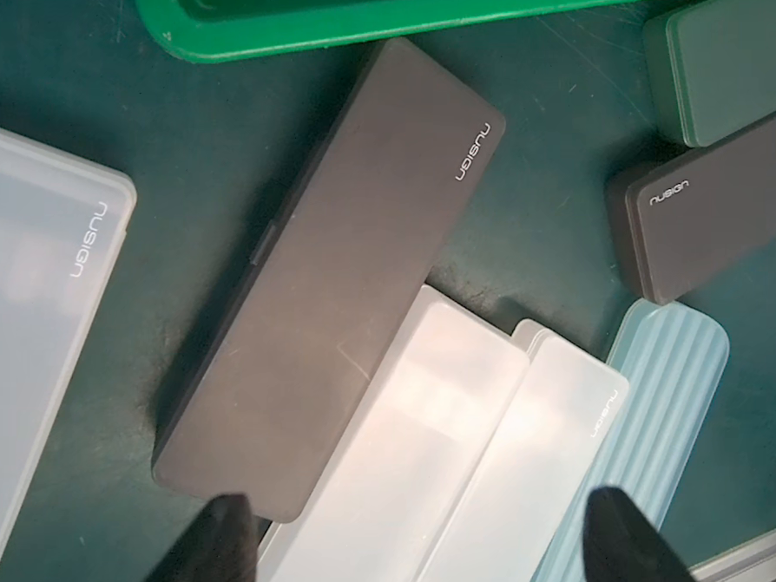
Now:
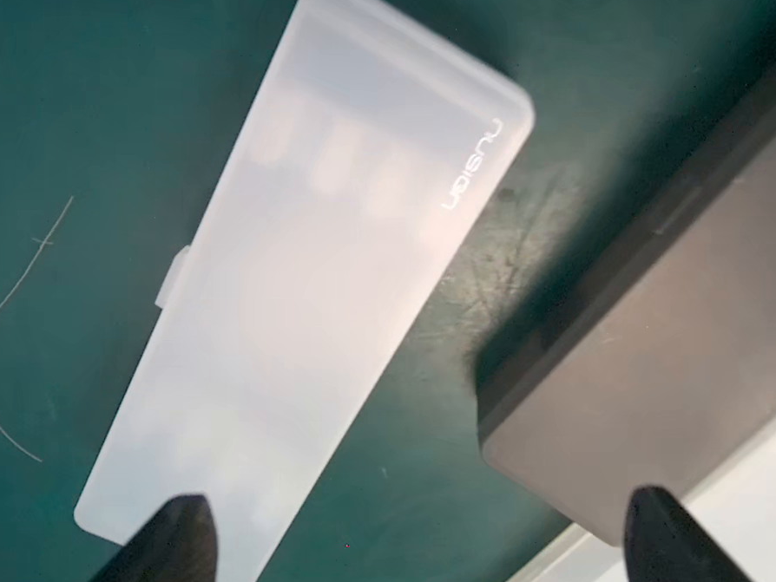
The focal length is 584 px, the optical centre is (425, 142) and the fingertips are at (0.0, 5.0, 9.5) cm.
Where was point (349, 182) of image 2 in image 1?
out of view
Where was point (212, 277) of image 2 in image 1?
out of view
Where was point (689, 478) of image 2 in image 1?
[329, 443]
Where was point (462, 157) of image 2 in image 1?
[79, 235]
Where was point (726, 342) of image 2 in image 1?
[321, 331]
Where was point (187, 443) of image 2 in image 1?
out of view
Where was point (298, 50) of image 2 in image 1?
out of view
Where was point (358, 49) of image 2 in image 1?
out of view
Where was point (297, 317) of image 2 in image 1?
out of view
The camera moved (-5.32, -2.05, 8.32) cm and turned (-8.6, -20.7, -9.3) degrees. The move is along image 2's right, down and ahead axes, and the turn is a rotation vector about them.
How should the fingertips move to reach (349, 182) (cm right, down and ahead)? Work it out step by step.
In image 1: out of view, so can't triangulate
Estimated depth ≈ 16.6 cm
Right of the camera = (x − centre x) × depth ÷ focal length = (349 − 425) × 16.6 ÷ 584 = -2.2 cm
Down from the camera = (y − centre y) × depth ÷ focal length = (182 − 142) × 16.6 ÷ 584 = 1.1 cm
Offset = (right, down, depth) − fingertips = (-2.2, 1.1, 16.6) − (0.0, 5.0, 9.5) = (-2.2, -3.9, 7.1) cm
Between the fingers? no
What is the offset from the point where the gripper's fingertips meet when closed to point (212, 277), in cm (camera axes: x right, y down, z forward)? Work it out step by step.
In image 1: out of view, so can't triangulate
Estimated depth ≈ 17.7 cm
Right of the camera ≈ -6.5 cm
Down from the camera ≈ 3.8 cm
Offset = (right, down, depth) − fingertips = (-6.5, 3.8, 17.7) − (0.0, 5.0, 9.5) = (-6.5, -1.2, 8.2) cm
Between the fingers? no
